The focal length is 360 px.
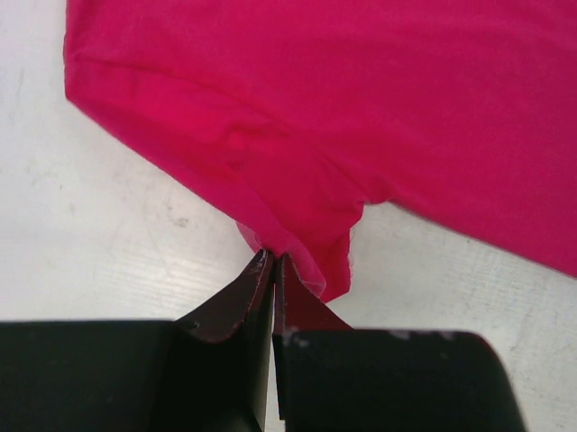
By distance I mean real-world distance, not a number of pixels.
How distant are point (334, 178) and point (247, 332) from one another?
174mm

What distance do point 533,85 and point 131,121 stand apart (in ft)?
0.868

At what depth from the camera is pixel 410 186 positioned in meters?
0.235

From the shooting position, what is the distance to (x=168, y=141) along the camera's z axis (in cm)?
22.6

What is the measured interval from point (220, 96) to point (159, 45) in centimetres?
4.9

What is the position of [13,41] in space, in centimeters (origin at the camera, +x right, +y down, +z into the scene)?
(-18.0, -11.8, 23.1)

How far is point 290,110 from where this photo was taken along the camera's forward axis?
228 millimetres

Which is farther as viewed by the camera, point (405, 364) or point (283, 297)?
point (283, 297)

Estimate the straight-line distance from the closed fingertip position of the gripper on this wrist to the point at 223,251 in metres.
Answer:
0.099

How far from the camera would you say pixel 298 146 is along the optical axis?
23.1 centimetres

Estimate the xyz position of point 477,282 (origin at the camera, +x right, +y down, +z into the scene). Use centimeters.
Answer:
(13.2, 4.3, 24.4)

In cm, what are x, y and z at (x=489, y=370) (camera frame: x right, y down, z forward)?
(1.8, 1.3, 3.1)

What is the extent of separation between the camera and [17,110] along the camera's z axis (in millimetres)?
234

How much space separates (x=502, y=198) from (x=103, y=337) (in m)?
0.261

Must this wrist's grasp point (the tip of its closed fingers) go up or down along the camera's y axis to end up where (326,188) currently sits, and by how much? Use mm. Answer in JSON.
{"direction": "up", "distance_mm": 38}

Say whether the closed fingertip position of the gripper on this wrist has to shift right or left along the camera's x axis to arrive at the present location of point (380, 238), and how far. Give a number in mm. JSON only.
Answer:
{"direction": "right", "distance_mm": 69}

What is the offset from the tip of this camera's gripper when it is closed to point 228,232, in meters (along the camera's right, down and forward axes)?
(-0.034, -0.009, 0.091)

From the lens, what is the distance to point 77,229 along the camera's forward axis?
0.238 m

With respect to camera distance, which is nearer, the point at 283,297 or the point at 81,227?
the point at 283,297

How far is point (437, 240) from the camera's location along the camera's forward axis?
0.795 ft

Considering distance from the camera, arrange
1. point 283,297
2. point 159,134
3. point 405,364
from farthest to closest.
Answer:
point 159,134 > point 283,297 > point 405,364

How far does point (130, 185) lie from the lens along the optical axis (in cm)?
23.7

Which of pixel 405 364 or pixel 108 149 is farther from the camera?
pixel 108 149

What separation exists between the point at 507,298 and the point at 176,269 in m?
0.230

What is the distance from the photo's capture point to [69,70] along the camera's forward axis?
0.219 m

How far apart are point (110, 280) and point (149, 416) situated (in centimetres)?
23.9

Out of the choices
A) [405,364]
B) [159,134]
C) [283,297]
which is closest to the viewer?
[405,364]
